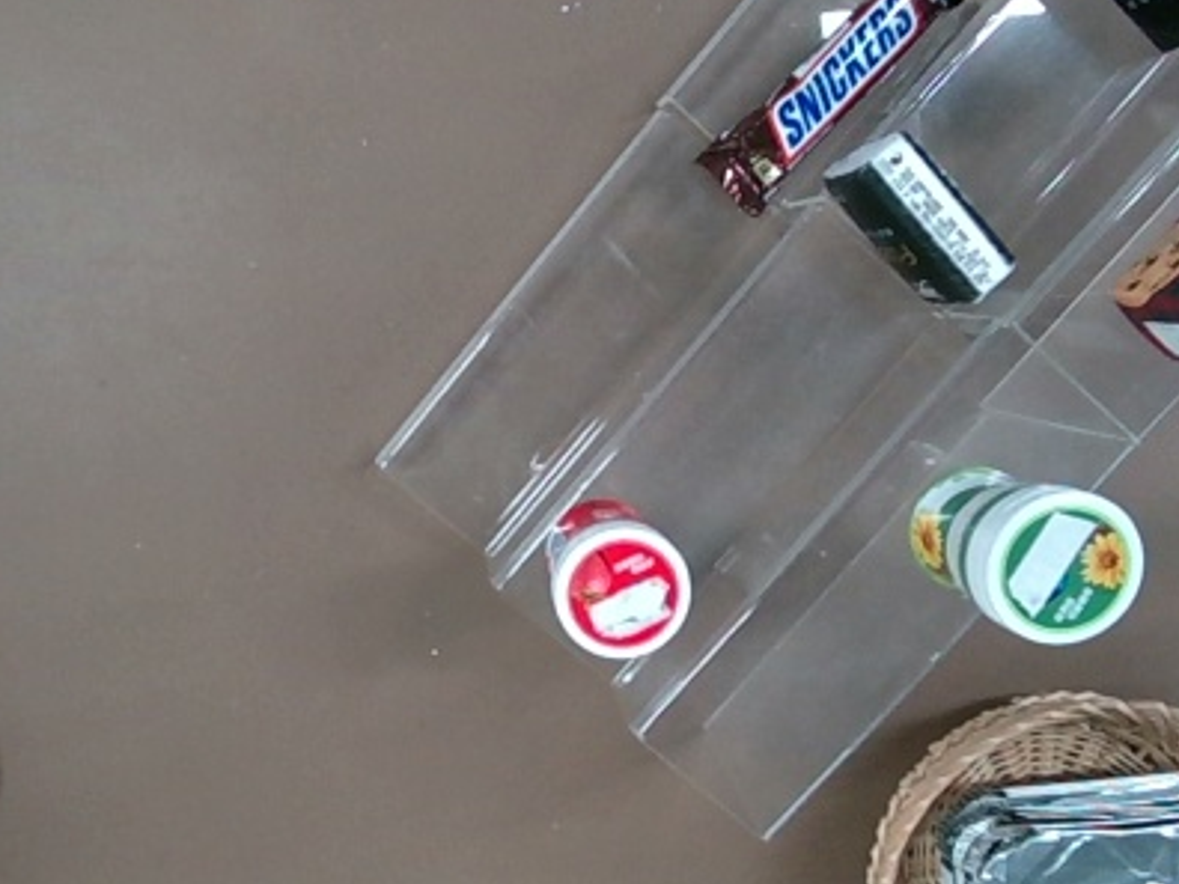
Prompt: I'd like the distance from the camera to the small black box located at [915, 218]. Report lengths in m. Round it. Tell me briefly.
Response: About 0.42 meters.

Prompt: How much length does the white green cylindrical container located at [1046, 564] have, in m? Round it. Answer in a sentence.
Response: I'd put the white green cylindrical container located at [1046, 564] at 0.08 meters.

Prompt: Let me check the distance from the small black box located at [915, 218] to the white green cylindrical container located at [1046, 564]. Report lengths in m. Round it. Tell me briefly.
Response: approx 0.13 meters

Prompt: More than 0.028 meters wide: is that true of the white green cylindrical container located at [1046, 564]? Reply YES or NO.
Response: YES

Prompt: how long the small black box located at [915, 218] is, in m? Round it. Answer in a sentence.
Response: My estimate is 0.07 meters.

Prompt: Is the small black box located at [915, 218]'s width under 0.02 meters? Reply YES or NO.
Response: NO

